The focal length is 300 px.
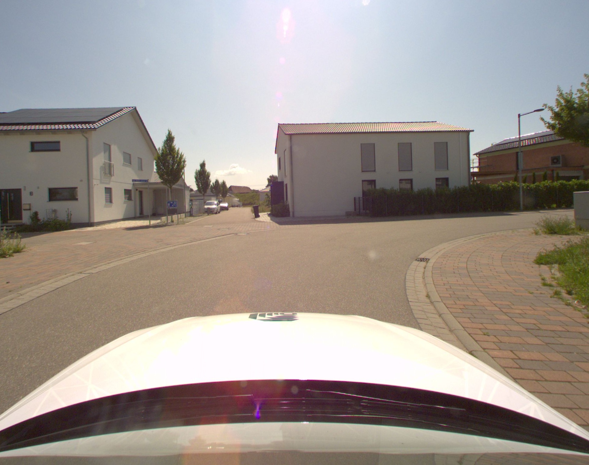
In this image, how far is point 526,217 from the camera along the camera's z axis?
56.5 ft

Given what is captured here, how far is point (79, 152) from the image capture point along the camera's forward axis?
1695 centimetres

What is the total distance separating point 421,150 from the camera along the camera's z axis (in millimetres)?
22537

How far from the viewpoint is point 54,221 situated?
16458 mm

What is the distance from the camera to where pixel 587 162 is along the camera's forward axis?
28723mm

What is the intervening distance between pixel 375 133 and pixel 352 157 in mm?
2422

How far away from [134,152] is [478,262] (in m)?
25.3

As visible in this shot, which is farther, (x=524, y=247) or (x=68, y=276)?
(x=524, y=247)

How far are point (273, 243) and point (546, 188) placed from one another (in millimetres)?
21925

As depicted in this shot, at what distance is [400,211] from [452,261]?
13063 mm

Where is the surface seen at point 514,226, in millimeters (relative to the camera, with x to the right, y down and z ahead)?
(9494, -350, 13858)

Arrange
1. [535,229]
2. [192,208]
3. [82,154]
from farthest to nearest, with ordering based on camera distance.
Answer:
[192,208]
[82,154]
[535,229]

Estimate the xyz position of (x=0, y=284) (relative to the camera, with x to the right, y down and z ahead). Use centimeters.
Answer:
(-537, 95, 506)

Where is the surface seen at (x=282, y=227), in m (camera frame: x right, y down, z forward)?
(-0.71, -0.27, 15.30)

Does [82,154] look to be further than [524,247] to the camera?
Yes

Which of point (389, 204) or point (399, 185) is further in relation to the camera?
point (399, 185)

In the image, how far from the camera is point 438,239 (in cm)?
1101

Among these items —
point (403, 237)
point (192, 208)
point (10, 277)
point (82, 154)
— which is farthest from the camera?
point (192, 208)

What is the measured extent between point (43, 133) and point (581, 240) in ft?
79.3

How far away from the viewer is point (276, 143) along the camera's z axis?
91.0 ft

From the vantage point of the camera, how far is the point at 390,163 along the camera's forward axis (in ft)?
73.1

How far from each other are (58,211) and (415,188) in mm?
24457

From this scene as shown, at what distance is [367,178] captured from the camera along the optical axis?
871 inches
